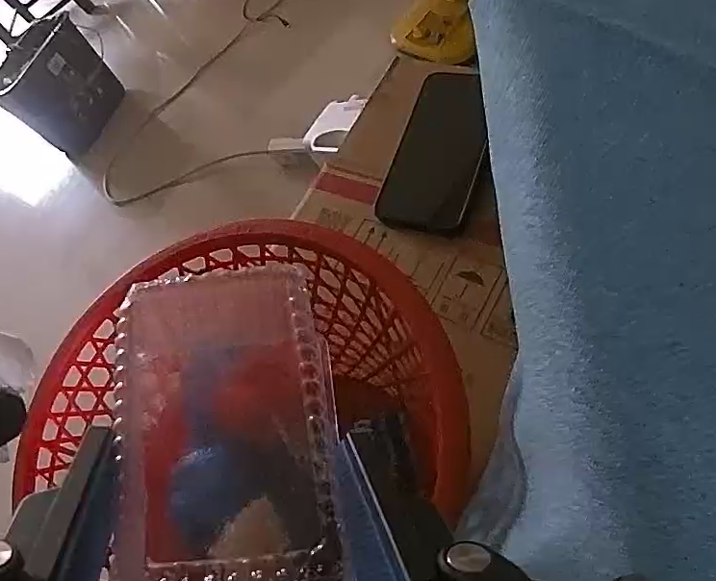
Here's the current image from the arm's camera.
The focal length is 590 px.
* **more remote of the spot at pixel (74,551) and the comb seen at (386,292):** Not visible.
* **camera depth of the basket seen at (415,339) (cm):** 23
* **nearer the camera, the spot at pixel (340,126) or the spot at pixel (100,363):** spot at pixel (100,363)
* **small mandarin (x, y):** Not in frame.
